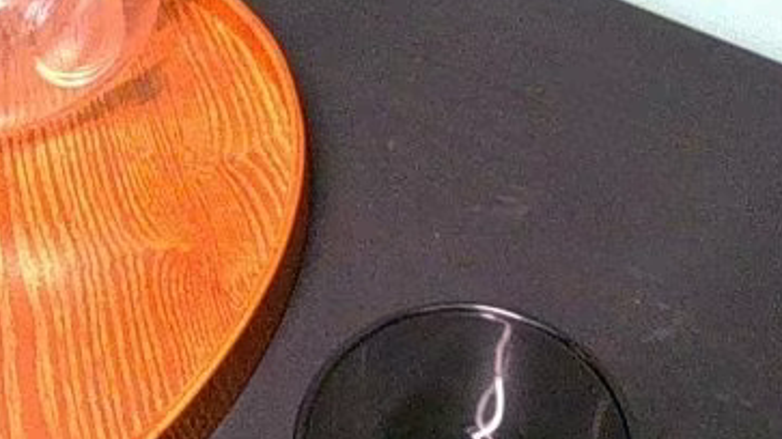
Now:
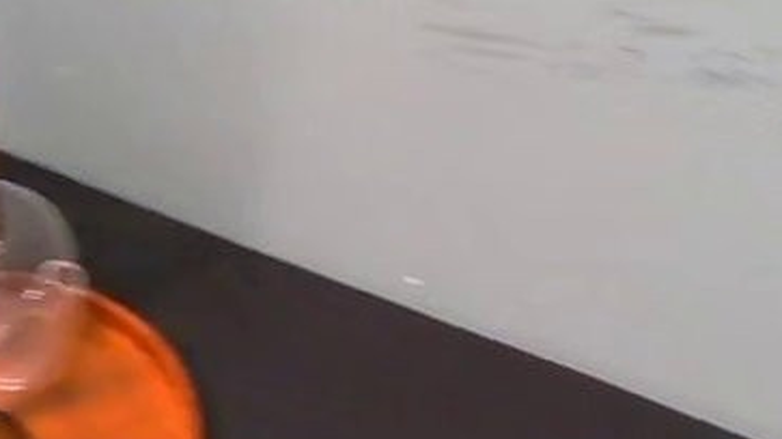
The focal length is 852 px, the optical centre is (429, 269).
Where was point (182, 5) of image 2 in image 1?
out of view
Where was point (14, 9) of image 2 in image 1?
out of view
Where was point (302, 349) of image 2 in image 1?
[439, 36]
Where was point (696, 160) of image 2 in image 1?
out of view
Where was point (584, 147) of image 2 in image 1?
out of view
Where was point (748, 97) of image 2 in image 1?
out of view
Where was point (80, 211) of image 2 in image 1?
out of view
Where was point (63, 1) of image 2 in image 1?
out of view
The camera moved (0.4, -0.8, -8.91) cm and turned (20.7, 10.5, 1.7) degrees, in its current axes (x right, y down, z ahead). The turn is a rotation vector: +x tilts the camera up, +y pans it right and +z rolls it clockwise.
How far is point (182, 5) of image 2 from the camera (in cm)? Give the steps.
In image 1: out of view, so can't triangulate
Depth by eye ~ 51.1 cm
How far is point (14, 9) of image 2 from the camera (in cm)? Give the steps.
In image 1: out of view, so can't triangulate
Depth by eye ~ 59.2 cm
